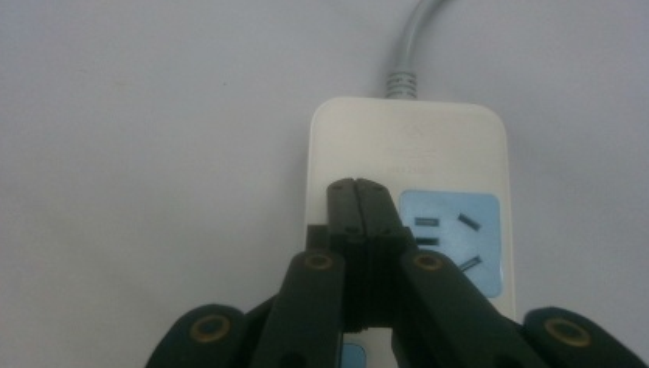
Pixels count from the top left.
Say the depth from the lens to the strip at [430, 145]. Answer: Around 117 millimeters.
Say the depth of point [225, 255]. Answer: Around 137 millimeters.
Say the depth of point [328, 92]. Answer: Around 151 millimeters.
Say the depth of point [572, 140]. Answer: Around 151 millimeters.
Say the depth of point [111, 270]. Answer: Around 134 millimeters.
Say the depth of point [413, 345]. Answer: Around 65 millimeters.
